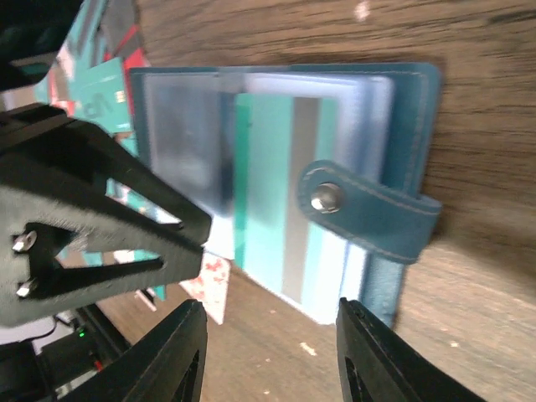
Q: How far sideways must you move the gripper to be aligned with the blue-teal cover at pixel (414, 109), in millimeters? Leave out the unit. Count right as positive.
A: 44
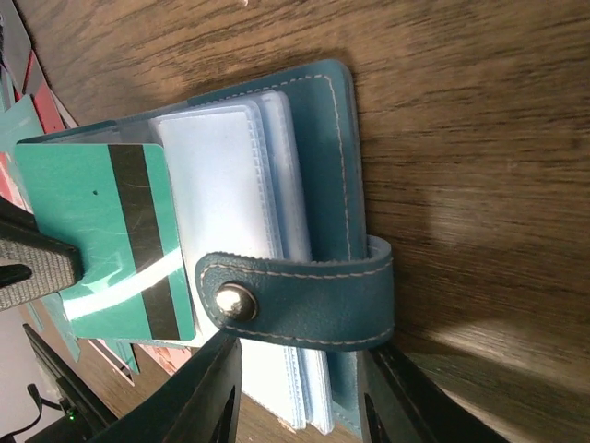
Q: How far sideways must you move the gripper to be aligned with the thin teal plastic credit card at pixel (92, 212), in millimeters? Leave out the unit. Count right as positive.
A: -76
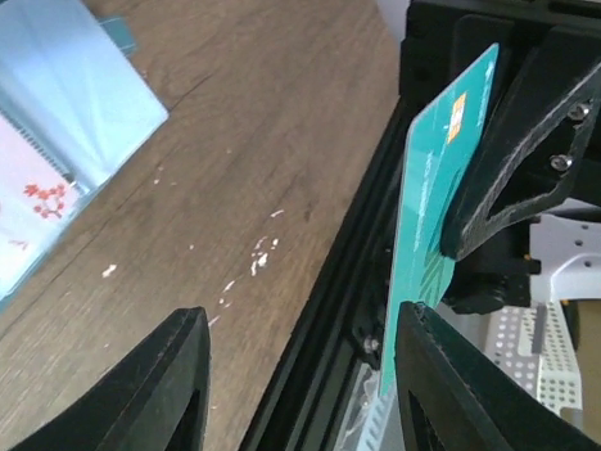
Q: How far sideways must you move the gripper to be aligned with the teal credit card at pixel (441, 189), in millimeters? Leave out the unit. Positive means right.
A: 34
